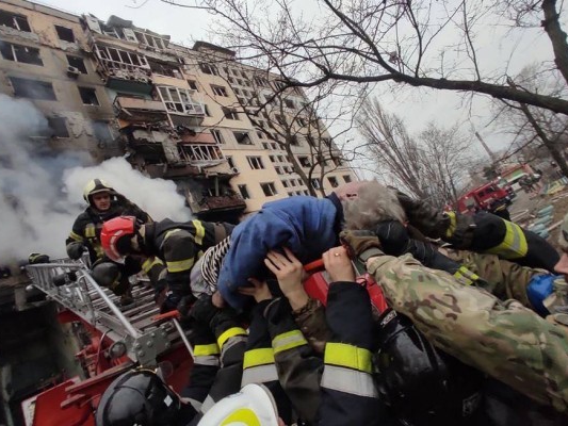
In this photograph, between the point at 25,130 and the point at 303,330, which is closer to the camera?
the point at 303,330

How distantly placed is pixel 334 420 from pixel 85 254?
784 centimetres

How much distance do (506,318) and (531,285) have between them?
1.42 m

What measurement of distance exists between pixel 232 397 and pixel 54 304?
1496cm

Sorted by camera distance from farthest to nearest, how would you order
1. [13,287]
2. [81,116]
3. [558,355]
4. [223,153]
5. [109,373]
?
[223,153] > [81,116] > [13,287] > [109,373] > [558,355]

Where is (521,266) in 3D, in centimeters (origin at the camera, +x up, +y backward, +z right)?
(-39, -229, 172)

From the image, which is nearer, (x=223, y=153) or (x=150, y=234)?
(x=150, y=234)

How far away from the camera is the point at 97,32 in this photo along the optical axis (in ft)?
71.7

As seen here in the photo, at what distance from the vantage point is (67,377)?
39.5 ft

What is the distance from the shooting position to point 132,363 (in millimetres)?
3312

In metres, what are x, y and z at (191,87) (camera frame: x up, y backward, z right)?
(10.75, -27.62, -7.94)

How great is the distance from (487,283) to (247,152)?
27.6 meters

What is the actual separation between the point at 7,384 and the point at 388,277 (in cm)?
1553

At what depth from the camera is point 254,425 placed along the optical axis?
124cm

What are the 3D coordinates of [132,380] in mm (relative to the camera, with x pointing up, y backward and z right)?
(-1033, -1990, -931)

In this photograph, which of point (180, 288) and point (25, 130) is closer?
point (180, 288)

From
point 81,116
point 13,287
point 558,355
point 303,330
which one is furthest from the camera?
point 81,116

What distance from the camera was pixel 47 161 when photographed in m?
16.3

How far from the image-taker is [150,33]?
1046 inches

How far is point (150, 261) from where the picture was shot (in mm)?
4742

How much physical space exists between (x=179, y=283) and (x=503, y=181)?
34.7 meters

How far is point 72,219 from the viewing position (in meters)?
14.0

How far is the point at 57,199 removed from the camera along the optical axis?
15.3 m
